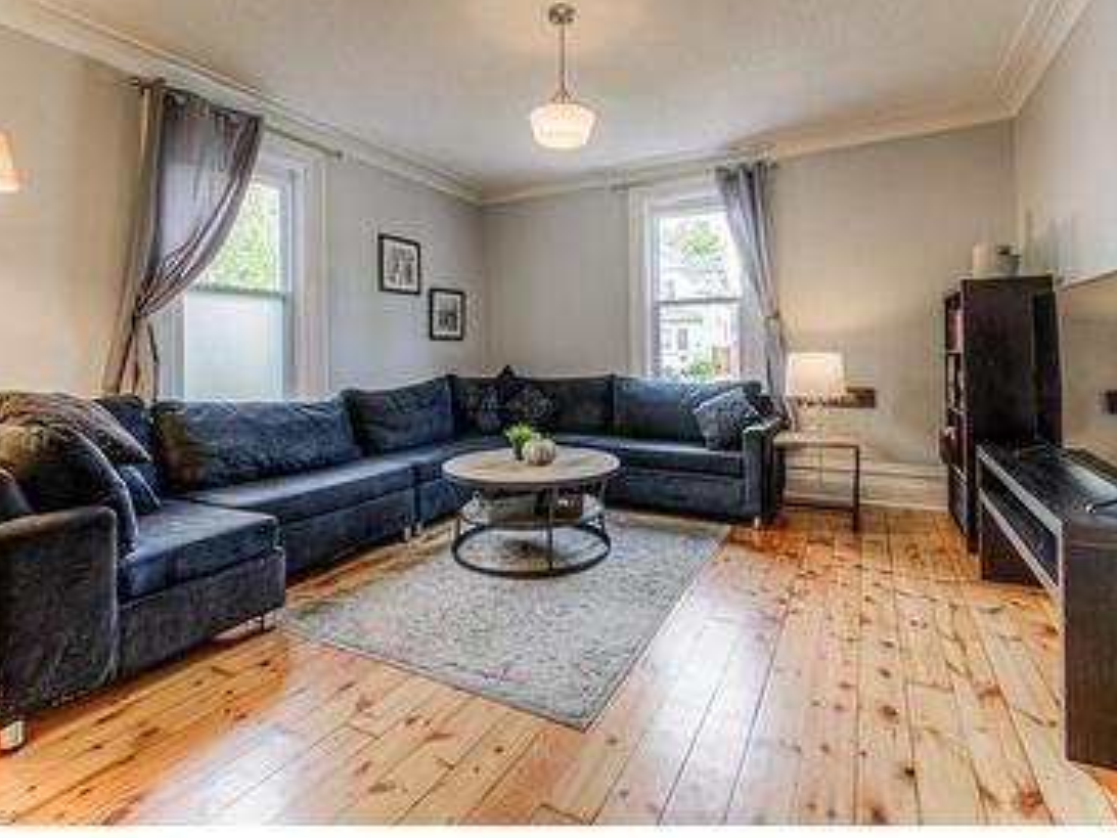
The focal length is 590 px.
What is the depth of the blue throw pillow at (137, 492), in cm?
240.9
